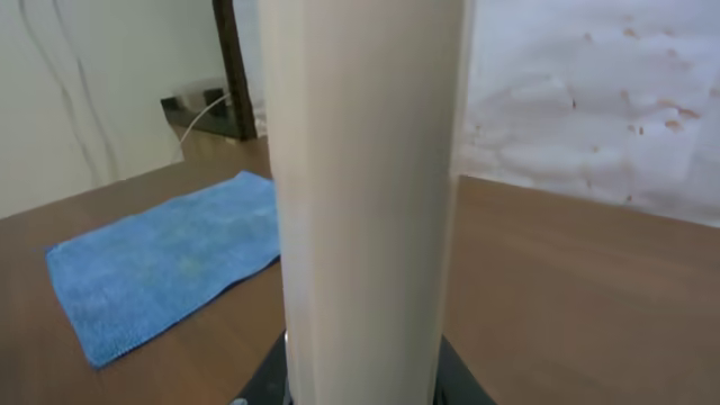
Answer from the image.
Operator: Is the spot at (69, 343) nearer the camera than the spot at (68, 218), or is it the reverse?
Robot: The spot at (69, 343) is closer to the camera.
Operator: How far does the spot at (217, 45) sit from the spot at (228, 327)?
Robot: Roughly 5.1 ft.
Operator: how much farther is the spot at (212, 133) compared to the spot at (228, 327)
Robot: Just about 3.1 ft.
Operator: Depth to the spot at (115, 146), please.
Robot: Approximately 4.5 ft.
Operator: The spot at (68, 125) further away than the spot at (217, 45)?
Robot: no
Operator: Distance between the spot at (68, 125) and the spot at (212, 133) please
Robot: Straight line: 1.6 ft.
